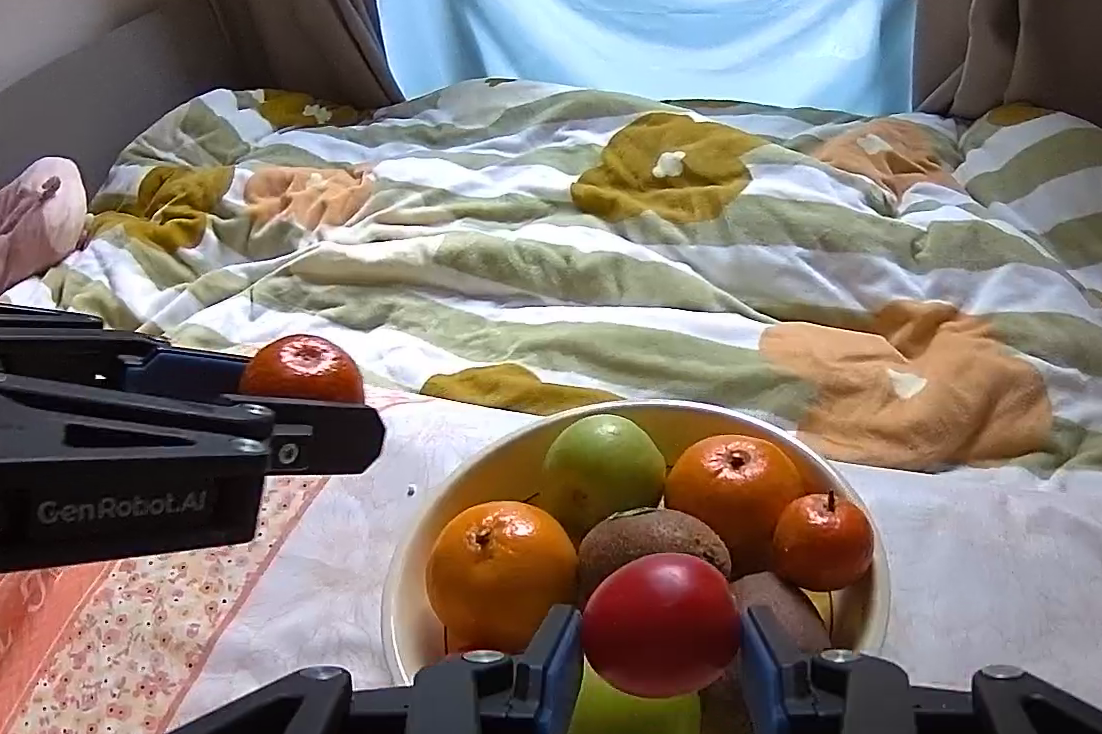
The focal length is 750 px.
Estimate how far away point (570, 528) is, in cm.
31.4
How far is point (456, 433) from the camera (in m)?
0.408
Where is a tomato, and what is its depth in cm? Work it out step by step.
Position in the image: (663, 619)
Edge pixels: (639, 559), (680, 694)
Span in pixels = √((680 - 639)² + (694 - 559)²) = 141 px
Actual span ≈ 2.7 cm
Distance = focal length × actual span / span in pixels = 750 × 2.7 / 141 = 14.4 cm
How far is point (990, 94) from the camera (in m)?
1.016
